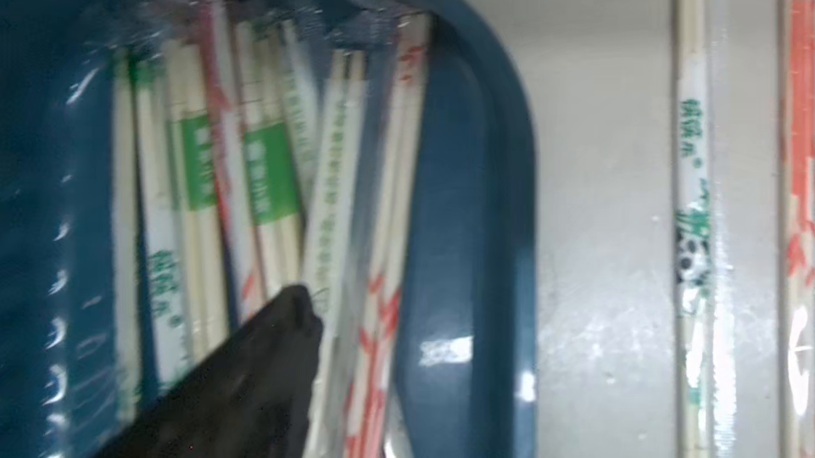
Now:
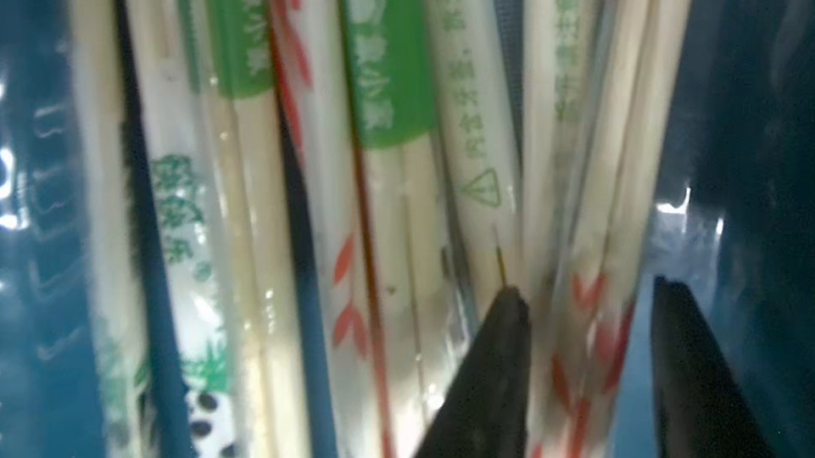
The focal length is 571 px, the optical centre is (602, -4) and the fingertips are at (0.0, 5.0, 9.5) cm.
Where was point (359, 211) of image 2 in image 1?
[256, 257]
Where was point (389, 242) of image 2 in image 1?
[273, 274]
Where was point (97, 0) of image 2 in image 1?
[127, 170]
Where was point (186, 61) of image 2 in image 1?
[171, 194]
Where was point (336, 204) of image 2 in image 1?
[244, 254]
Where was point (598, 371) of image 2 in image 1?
[381, 325]
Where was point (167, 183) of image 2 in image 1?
[157, 268]
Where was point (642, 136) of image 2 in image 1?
[399, 201]
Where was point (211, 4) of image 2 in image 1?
[185, 163]
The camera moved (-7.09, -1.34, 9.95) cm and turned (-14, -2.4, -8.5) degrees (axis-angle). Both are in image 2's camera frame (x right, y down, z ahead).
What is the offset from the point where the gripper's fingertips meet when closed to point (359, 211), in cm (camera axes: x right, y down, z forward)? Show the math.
Same point in image 1: (256, 257)
Lens distortion: small, but non-square pixels can throw off triangulation
Estimated depth ≈ 9.0 cm
Right of the camera ≈ -3.8 cm
Down from the camera ≈ 3.2 cm
Offset = (right, down, depth) - fingertips = (-3.8, 3.2, 9.0) - (0.0, 5.0, 9.5) = (-3.8, -1.8, -0.5) cm
Is that point where the fingertips would close? no
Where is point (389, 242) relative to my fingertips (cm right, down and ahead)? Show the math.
Same point in image 1: (273, 274)
Lens distortion: small, but non-square pixels can throw off triangulation
Estimated depth ≈ 8.9 cm
Right of the camera ≈ -3.3 cm
Down from the camera ≈ 3.6 cm
Offset = (right, down, depth) - fingertips = (-3.3, 3.6, 8.9) - (0.0, 5.0, 9.5) = (-3.3, -1.4, -0.6) cm
Is that point where the fingertips would close? maybe
